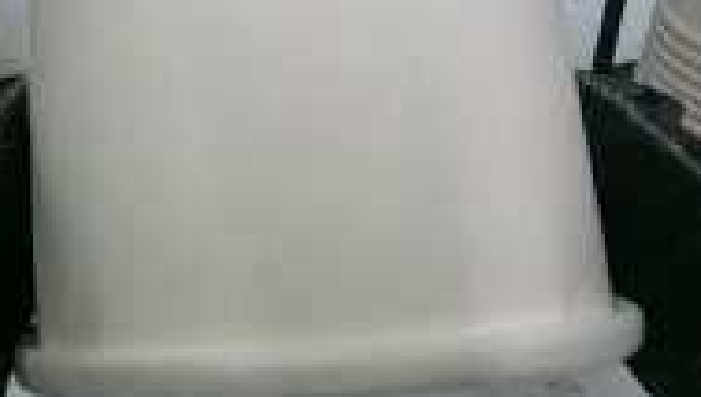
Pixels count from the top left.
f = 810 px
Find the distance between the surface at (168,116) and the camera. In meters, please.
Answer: Roughly 0.07 meters from the viewpoint.
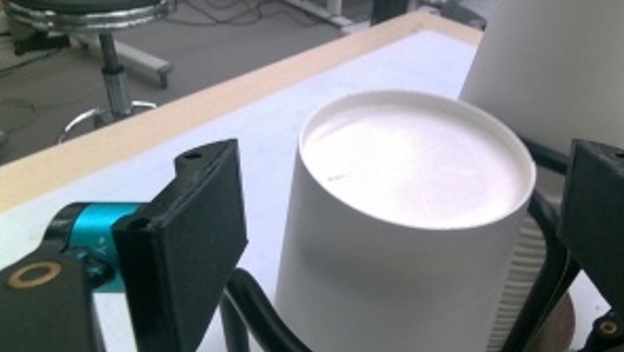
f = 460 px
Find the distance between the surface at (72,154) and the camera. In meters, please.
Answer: Roughly 0.36 meters from the viewpoint.
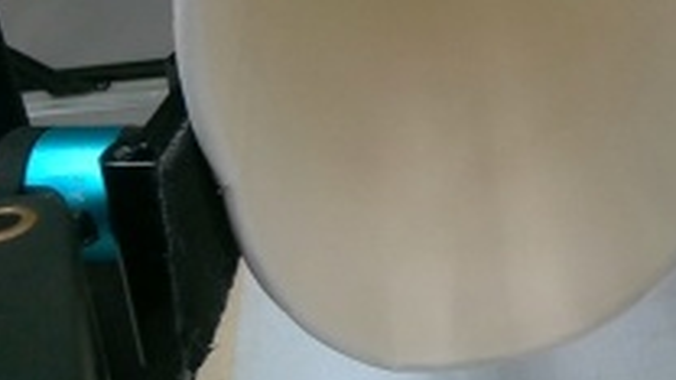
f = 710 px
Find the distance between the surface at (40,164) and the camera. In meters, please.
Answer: Roughly 0.09 meters from the viewpoint.
